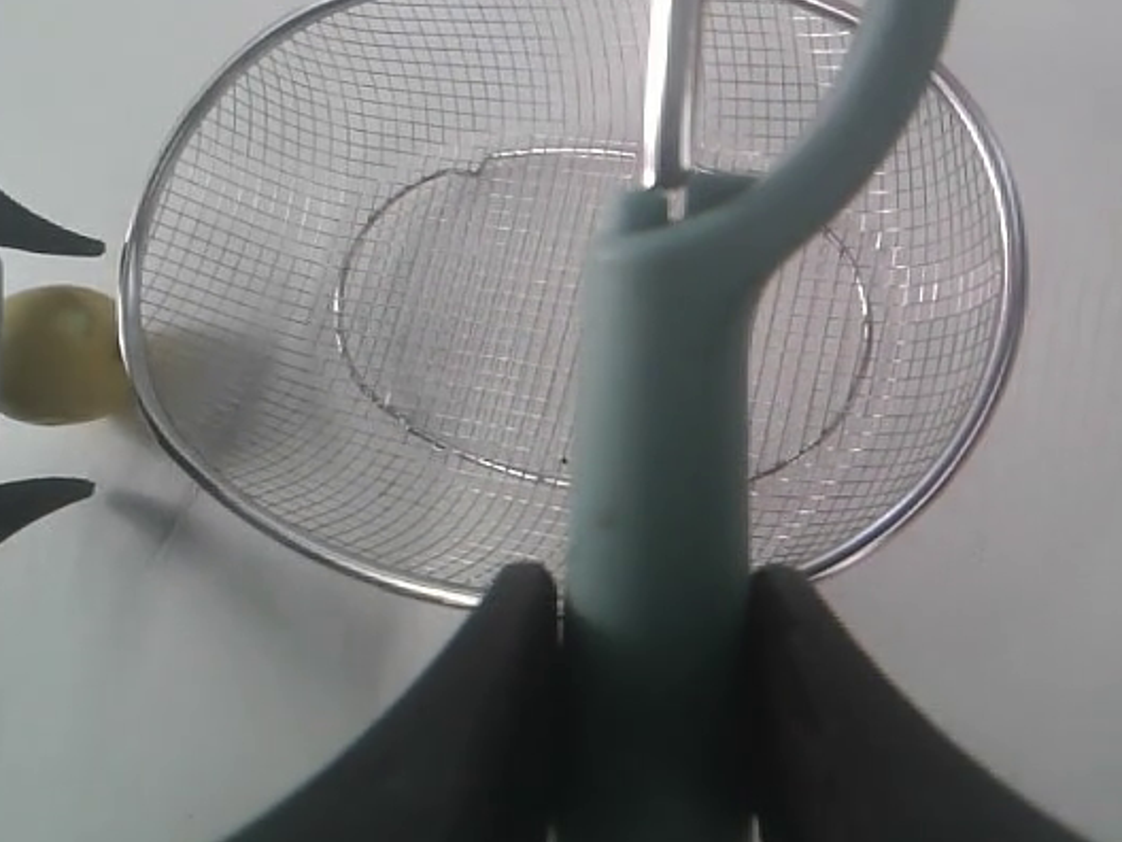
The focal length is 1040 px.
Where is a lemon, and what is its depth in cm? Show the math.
Position in the image: (62, 375)
Edges: (64, 285), (64, 424)
Apparent size = 424 - 285 = 139 px
Physical size ≈ 5.4 cm
Depth = focal length * physical size / apparent size = 1040 * 5.4 / 139 = 40.4 cm
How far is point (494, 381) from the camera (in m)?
0.39
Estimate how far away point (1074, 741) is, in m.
0.30
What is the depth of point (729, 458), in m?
0.10
